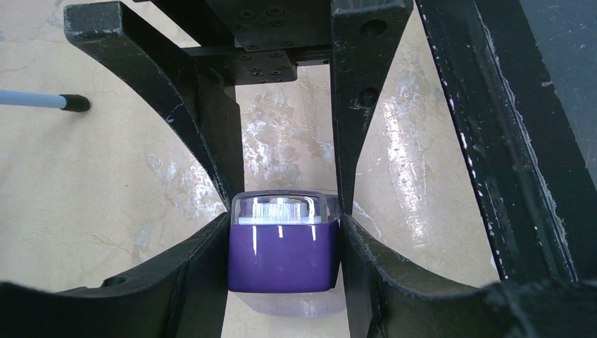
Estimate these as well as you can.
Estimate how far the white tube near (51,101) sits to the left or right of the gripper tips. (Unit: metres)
0.252 meters to the left
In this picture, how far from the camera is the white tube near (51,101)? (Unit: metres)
~0.309 meters
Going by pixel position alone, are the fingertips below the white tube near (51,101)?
yes
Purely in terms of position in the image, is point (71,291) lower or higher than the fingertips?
lower
